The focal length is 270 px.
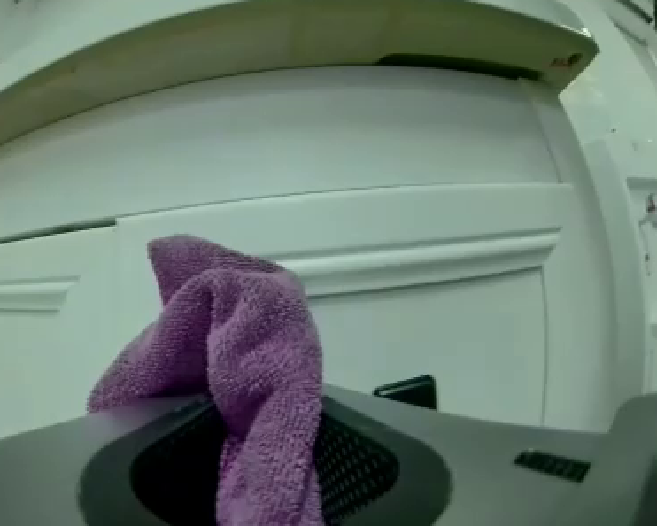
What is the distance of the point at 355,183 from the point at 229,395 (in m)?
0.12

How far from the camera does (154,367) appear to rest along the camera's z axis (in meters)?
0.07

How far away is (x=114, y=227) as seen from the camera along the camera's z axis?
11.7 cm

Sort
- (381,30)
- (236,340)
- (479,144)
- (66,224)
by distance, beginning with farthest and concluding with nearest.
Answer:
1. (479,144)
2. (381,30)
3. (66,224)
4. (236,340)

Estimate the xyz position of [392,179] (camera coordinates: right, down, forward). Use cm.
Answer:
(3.6, -4.5, 14.7)

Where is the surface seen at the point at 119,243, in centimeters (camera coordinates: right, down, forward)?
(-11.2, -1.0, 11.6)

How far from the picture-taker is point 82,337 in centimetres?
10.4

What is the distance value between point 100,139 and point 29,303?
0.395 ft

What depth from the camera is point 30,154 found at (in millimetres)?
112

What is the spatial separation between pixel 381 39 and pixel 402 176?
0.09 meters

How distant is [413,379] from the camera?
11.6cm

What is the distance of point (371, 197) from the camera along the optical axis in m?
0.14

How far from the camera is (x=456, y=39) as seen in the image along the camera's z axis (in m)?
0.15

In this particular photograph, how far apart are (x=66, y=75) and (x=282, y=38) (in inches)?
5.54

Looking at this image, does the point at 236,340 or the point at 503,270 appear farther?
the point at 503,270

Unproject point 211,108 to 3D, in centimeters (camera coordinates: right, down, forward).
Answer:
(-6.7, -9.6, 13.8)

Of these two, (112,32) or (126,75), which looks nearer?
(112,32)

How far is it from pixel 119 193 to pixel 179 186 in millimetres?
40

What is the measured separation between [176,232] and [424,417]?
129mm

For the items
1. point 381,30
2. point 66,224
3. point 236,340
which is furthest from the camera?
point 381,30

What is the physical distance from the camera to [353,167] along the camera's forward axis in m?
0.14

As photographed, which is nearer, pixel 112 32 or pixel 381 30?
pixel 112 32

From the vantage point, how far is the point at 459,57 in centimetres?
16.3
